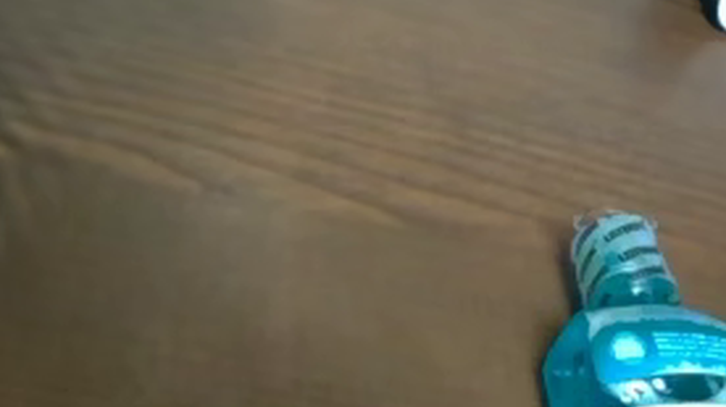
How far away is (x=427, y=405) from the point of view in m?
0.269

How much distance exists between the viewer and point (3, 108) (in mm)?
329

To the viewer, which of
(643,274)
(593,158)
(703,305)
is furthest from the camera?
(593,158)

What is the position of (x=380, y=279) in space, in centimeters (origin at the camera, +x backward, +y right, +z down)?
(-30.2, 0.7, 2.6)

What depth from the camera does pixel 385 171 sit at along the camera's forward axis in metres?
0.341

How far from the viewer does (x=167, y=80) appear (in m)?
0.356

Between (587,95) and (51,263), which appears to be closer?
(51,263)

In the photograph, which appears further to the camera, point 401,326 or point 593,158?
point 593,158

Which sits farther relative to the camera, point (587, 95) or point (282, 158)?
point (587, 95)

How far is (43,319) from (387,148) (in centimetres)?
14.4

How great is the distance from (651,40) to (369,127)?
19.1 cm

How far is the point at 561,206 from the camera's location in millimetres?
346

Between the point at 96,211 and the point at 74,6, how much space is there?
0.120 m

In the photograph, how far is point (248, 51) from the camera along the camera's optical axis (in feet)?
1.247

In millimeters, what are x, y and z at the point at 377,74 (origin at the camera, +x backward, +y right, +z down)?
(-385, 8, -58)

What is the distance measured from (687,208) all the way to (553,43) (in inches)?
4.73

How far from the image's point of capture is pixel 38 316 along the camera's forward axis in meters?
0.270

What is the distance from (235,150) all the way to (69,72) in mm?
73

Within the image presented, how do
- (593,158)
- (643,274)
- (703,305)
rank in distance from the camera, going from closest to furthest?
(643,274) → (703,305) → (593,158)

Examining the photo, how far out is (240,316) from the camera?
282mm

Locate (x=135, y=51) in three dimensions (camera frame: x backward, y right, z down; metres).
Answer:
(-0.365, -0.091, -0.063)

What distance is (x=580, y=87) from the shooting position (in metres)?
0.409

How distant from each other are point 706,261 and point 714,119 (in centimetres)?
10.5
